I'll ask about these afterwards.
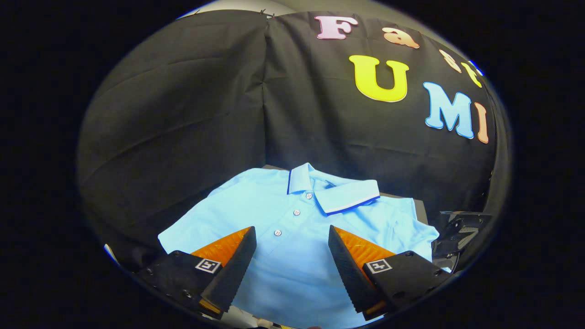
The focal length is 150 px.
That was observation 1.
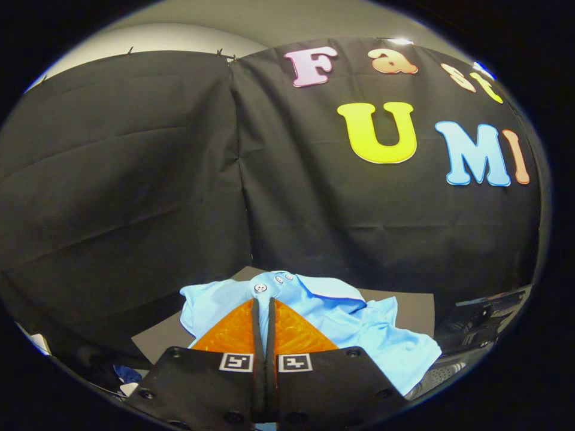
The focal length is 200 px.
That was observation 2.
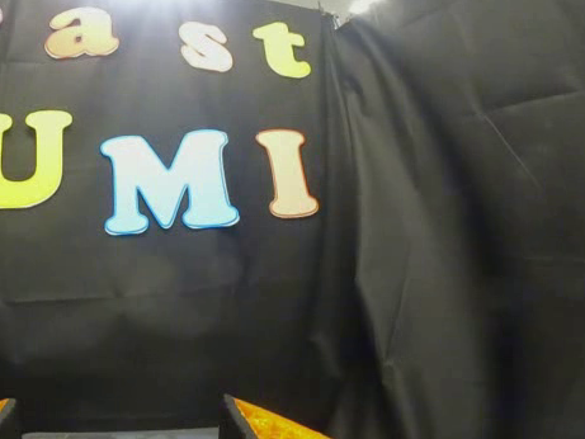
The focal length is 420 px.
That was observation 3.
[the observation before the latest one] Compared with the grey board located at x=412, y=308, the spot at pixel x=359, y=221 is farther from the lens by 22 in.
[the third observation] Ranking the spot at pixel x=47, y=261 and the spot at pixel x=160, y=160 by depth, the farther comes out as the spot at pixel x=160, y=160.
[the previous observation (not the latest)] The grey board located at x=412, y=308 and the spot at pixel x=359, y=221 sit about 23 in from each other.
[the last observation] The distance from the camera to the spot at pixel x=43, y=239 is 35 in.
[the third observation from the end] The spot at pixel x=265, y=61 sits 24 in from the camera.
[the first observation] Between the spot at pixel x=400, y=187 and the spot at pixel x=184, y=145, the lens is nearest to the spot at pixel x=184, y=145.
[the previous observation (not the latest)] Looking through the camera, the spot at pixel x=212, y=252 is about 30 in away.
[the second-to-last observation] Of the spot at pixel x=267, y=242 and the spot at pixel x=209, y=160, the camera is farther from the spot at pixel x=267, y=242.
